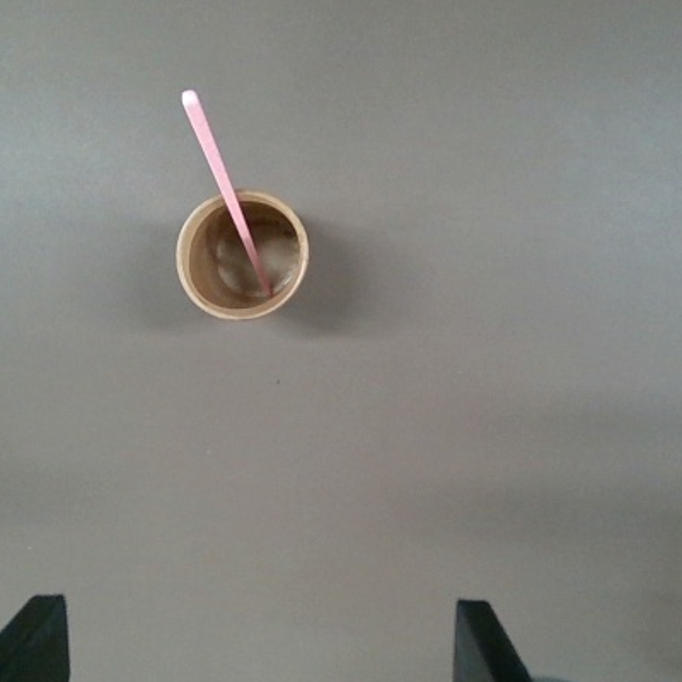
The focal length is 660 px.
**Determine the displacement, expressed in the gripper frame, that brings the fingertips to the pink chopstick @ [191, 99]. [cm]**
4.5 centimeters to the left, 17.2 centimeters up, 17.2 centimeters forward

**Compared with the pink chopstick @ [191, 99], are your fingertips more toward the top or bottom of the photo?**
bottom

